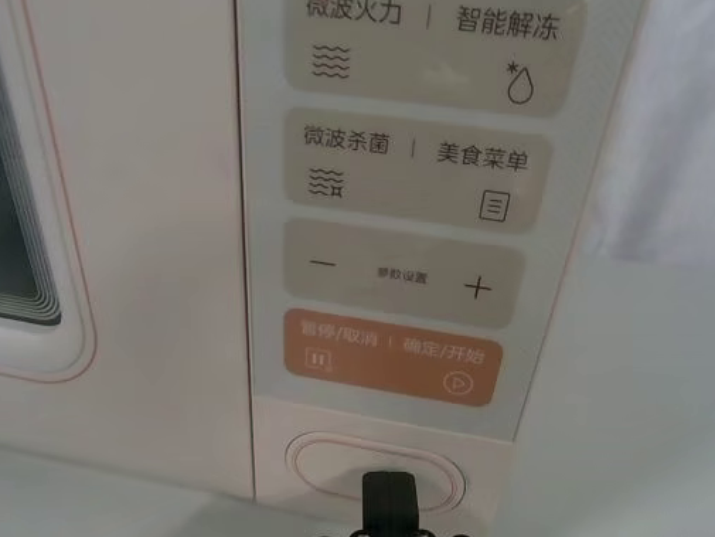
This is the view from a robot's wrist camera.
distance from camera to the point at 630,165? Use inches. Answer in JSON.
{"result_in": 18.3}
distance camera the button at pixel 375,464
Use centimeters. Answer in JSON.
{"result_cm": 17.3}
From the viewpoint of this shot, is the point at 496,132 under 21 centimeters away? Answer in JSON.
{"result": true}
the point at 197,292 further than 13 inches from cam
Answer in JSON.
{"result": false}
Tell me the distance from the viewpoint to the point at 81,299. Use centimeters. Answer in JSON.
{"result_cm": 16.8}
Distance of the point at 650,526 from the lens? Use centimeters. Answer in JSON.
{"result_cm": 21.5}
